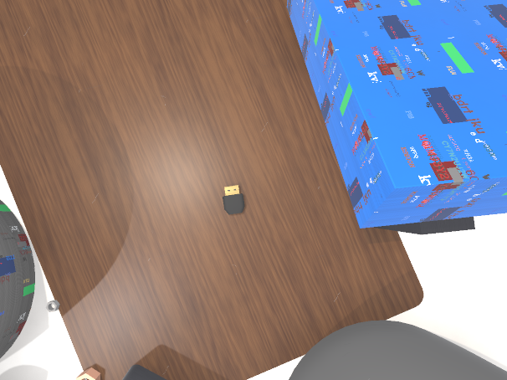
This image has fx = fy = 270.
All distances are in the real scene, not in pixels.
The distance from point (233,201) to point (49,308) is 21 centimetres.
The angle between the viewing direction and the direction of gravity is 5°.
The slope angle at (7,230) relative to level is 82°.
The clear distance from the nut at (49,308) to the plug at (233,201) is 19 centimetres.
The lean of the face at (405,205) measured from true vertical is 27°.
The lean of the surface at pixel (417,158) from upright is 63°.
